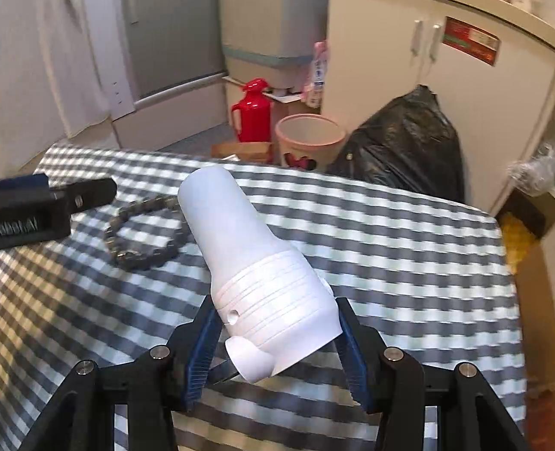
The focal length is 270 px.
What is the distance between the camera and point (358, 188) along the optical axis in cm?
22.0

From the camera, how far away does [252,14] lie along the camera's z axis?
0.760m

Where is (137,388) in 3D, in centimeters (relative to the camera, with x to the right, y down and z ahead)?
(-3.9, 4.6, 5.7)

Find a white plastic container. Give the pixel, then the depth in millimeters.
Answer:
(251, 262), 100 millimeters

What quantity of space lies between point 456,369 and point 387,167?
624mm

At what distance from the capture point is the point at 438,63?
48.5 cm

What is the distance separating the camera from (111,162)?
25.7 cm

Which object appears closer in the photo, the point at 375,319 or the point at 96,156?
the point at 375,319

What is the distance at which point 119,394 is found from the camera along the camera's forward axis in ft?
0.195

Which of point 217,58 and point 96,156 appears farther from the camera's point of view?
point 217,58

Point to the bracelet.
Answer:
(139, 232)

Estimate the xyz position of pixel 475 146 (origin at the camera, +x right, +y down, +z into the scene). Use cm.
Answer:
(50.3, -20.5, 51.8)

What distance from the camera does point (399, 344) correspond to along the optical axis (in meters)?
0.135

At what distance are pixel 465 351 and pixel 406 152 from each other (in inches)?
21.88

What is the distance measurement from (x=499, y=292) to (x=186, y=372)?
206mm

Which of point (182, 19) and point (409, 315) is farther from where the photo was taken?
point (182, 19)

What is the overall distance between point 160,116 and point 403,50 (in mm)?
1066

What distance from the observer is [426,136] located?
1.728 feet

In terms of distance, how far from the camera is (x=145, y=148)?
1169 millimetres
